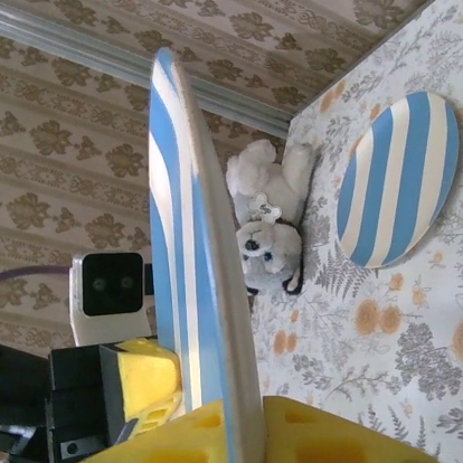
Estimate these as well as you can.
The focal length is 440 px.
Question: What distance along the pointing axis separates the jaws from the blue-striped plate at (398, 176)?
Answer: 0.408 meters.

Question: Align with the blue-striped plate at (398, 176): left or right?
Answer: Right.

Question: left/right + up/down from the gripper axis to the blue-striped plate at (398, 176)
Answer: 0.172 meters right; 0.059 meters down.

